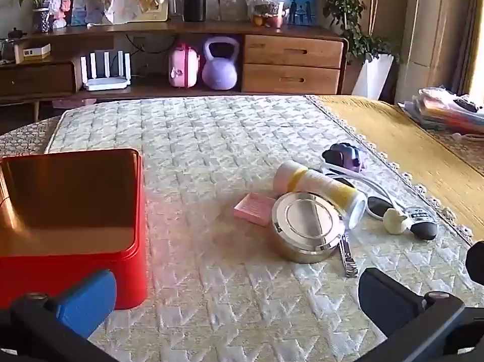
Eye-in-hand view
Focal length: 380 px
The width of the round metal lid is 2.9 inches.
By my estimate, the round metal lid is 14.3 inches from the camera.
By my estimate, the red tin box at (44, 222) is 15.2 inches from the camera.
